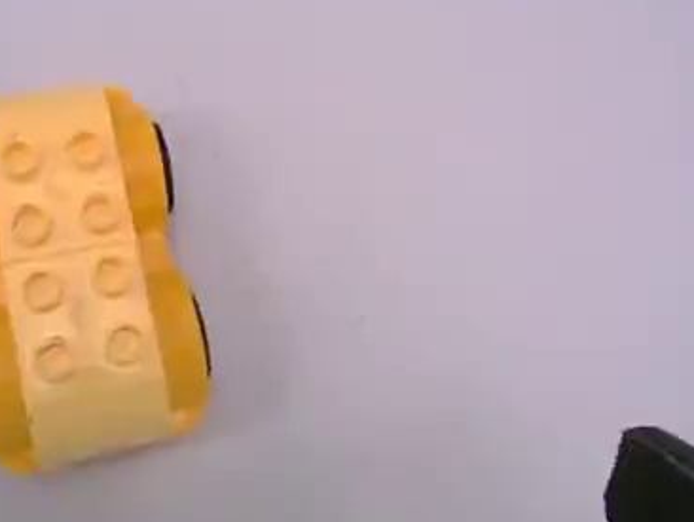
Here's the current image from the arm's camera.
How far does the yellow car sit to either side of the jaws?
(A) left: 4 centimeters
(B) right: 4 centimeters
A
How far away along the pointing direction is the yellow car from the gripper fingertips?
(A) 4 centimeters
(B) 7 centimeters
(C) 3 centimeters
B
